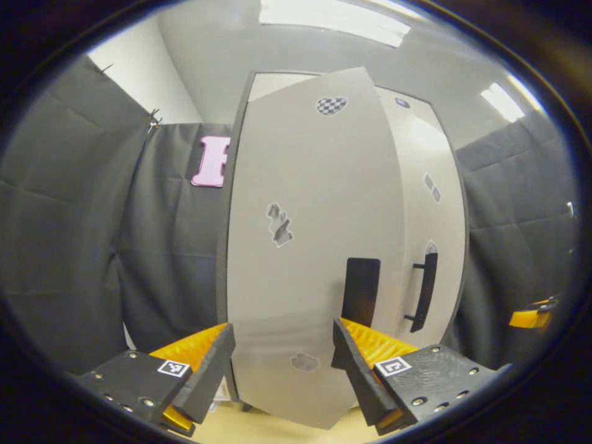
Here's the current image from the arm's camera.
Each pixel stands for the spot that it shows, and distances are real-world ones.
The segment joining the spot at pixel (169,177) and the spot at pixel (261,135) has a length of 733 millimeters.
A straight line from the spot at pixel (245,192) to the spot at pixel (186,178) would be 702 millimeters long.
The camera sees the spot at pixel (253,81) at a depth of 370 millimeters.
